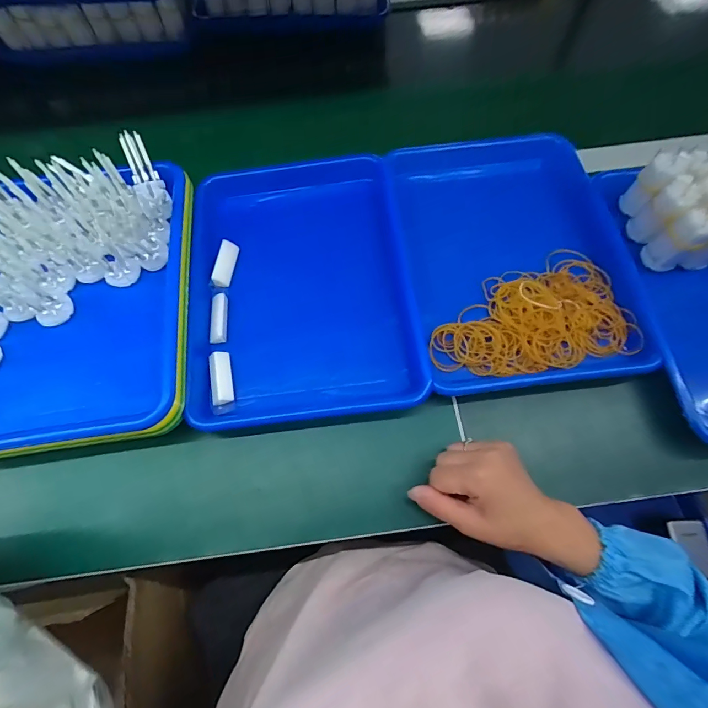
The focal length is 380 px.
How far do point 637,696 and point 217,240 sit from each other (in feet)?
1.67

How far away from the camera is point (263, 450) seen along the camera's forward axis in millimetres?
398

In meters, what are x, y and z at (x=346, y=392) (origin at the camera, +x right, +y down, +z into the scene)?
(-0.009, 0.041, 0.408)

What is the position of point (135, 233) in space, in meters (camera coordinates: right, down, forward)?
(-0.245, -0.135, 0.426)

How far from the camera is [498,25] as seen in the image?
49.72 inches

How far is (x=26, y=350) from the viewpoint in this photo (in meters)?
0.40

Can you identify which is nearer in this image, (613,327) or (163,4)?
(613,327)

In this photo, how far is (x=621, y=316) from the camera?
1.358 ft

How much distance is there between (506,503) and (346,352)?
21.7cm

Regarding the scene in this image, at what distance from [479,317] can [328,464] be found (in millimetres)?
236

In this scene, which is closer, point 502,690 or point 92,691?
point 502,690

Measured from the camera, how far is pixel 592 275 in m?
0.44

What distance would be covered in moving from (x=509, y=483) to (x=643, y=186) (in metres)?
0.38

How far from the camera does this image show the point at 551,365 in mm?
402

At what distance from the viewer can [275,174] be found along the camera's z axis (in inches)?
19.79

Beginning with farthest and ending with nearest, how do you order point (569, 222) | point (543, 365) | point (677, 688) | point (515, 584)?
point (569, 222) > point (543, 365) > point (515, 584) > point (677, 688)

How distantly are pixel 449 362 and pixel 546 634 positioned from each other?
0.794 feet

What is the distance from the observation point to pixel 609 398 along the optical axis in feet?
1.25

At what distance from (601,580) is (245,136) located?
3.220ft

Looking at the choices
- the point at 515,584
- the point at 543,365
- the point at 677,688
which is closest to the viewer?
the point at 677,688

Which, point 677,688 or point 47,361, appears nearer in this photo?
point 677,688

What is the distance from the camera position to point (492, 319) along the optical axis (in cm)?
42.1

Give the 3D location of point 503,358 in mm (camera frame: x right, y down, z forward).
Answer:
(157, 5, 398)
